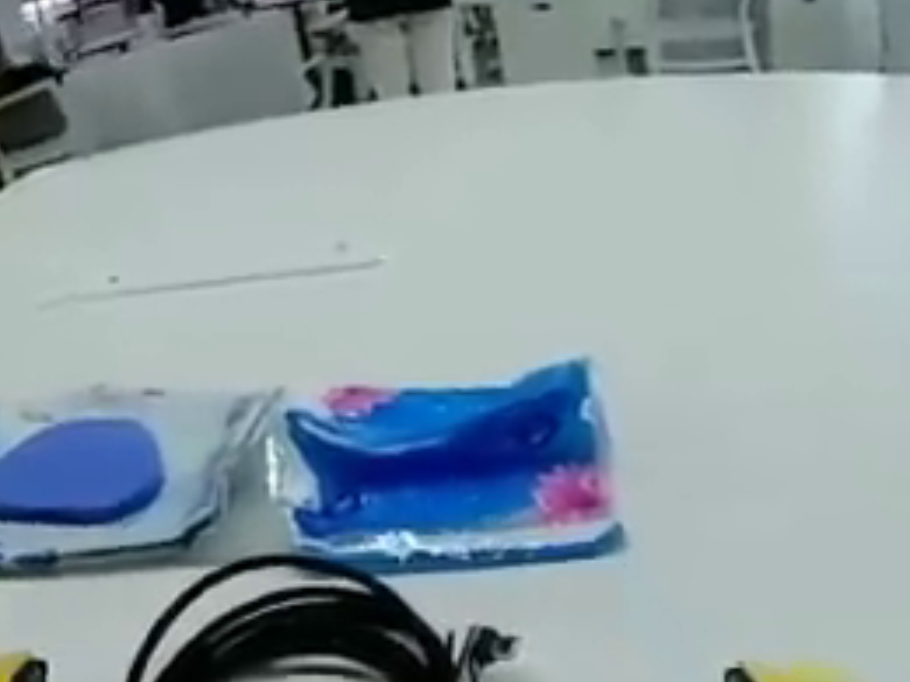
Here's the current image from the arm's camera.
**Reading across the image the way English is read, which one comes earlier, the blue packet at column 400, row 477 or the blue-and-white wipes packet at column 197, row 428?**
The blue-and-white wipes packet

**Which direction should the blue packet at column 400, row 477 be nudged, right or left, to bring it sideways toward the blue-and-white wipes packet at column 197, row 428 in the picture?**
Left

